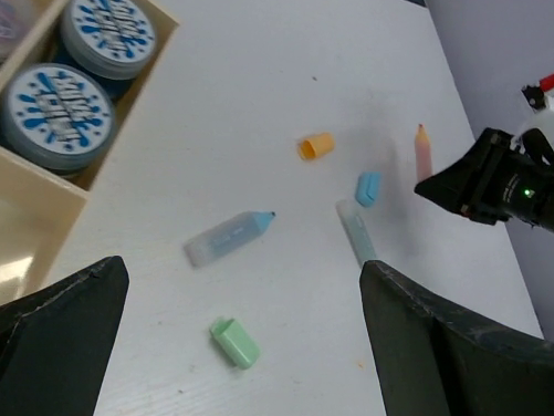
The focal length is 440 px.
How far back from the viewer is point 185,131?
1.328 feet

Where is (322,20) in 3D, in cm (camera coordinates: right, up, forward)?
(6.1, 25.4, 59.8)

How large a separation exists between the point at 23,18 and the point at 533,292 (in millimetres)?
874

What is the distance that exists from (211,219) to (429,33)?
2.035 ft

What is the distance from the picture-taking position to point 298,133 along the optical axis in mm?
502

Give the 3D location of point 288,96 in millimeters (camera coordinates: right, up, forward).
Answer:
(12, 129, 508)

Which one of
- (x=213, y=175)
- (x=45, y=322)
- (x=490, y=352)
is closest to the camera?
(x=490, y=352)

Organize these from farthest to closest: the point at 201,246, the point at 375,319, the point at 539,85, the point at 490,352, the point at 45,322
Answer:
the point at 539,85
the point at 201,246
the point at 375,319
the point at 45,322
the point at 490,352

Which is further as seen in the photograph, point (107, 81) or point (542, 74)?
point (542, 74)

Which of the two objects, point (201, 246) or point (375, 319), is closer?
point (375, 319)

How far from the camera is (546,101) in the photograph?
0.447 metres

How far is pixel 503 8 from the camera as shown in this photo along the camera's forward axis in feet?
2.608

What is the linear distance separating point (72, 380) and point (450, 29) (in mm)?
937

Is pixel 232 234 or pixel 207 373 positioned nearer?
pixel 207 373

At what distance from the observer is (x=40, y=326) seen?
0.302ft

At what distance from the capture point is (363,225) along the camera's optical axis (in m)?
0.509

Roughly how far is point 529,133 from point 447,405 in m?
0.444

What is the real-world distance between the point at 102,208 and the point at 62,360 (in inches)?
9.80

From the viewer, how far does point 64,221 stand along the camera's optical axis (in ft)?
0.931

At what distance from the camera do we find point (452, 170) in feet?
1.666

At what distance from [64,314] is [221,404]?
280 millimetres

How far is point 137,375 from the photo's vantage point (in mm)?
315

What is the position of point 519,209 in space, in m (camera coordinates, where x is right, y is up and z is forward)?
(0.242, -0.002, 0.443)
